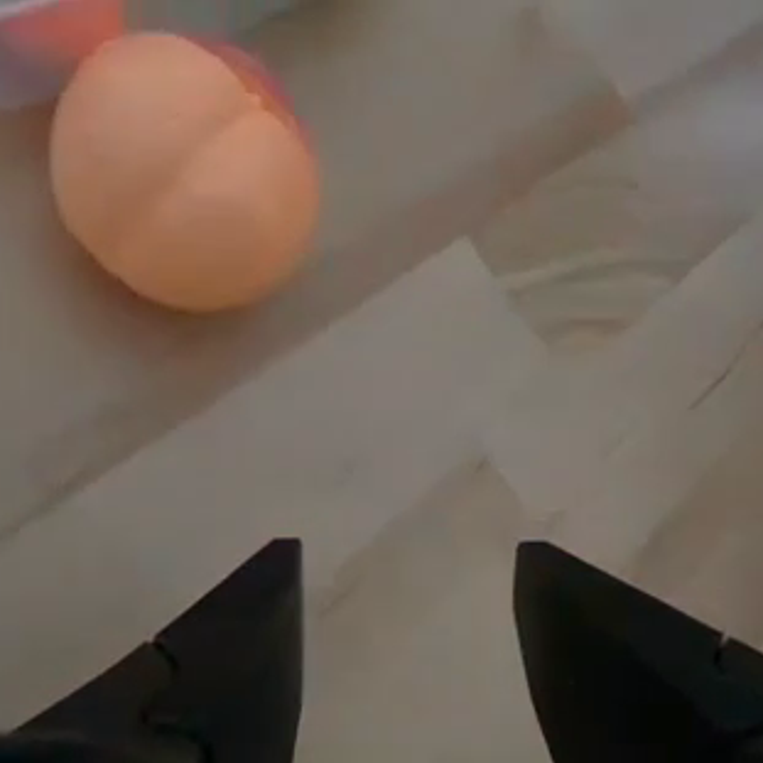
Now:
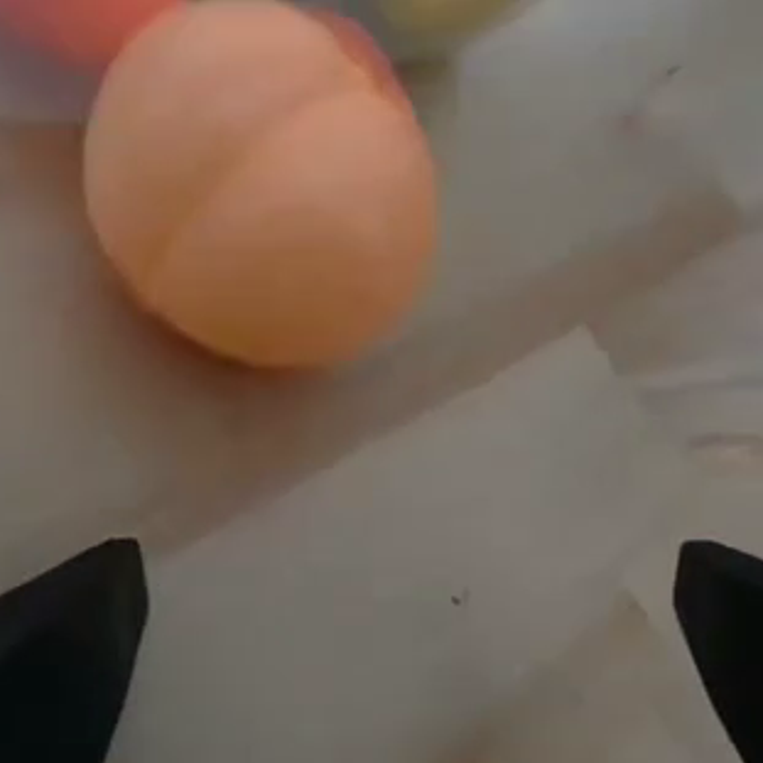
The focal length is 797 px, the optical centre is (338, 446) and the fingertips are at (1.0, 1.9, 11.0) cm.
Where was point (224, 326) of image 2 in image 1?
[169, 288]
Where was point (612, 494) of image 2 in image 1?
[476, 378]
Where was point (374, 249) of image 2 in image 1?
[273, 224]
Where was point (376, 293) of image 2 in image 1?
[273, 259]
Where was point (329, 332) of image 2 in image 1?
[242, 288]
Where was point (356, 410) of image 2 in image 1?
[274, 329]
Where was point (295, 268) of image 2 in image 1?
[209, 253]
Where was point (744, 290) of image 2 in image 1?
[618, 185]
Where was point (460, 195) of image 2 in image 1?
[364, 125]
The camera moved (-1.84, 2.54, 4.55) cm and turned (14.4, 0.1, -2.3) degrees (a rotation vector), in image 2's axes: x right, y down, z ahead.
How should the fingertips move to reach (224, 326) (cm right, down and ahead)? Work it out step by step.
Same point in image 1: (169, 288)
Lens distortion: small
With the camera's turn undone = (169, 288) rotated by (-14.4, -0.1, 2.3) degrees = (173, 484)
Parallax in y = 484 - 326 = 158 px
Pixels from centre = 484 - 446 = 38 px
Depth = (focal length * move down - pixels from centre * move ahead) / parallax = (797 * 2.54 - 38 * 4.55) / 158 = (2024.38 - 172.9) / 158 = 1851.48 / 158 = 11.7 cm
Right of the camera = (x - centre x) * depth / focal length = (224 - 338) * 11.7 / 797 = -1.7 cm
Down from the camera = (y - centre y) * depth / focal length = (326 - 446) * 11.7 / 797 = -1.8 cm
Offset = (right, down, depth) - fingertips = (-1.7, -1.8, 11.7) - (1.0, 1.9, 11.0) = (-2.7, -3.7, 0.7) cm
Is that point where the fingertips would close? no
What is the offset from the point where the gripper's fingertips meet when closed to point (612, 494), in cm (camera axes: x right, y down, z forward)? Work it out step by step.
Same point in image 1: (476, 378)
Lens distortion: small
With the camera's turn undone = (476, 378) rotated by (-14.4, -0.1, 2.3) degrees = (475, 585)
Parallax in x = 475 - 612 = -137 px
Pixels from centre = 475 - 338 = 137 px
Depth = (focal length * move right - pixels from centre * move ahead) / parallax = (797 * (-1.84) - 137 * 4.55) / (-137) = (-1466.48 - 623.35) / (-137) = -2089.83 / (-137) = 15.3 cm
Right of the camera = (x - centre x) * depth / focal length = (612 - 338) * 15.3 / 797 = 5.3 cm
Down from the camera = (y - centre y) * depth / focal length = (494 - 446) * 15.3 / 797 = 0.9 cm
Offset = (right, down, depth) - fingertips = (5.3, 0.9, 15.3) - (1.0, 1.9, 11.0) = (4.3, -1.0, 4.3) cm
Is that point where the fingertips would close? no
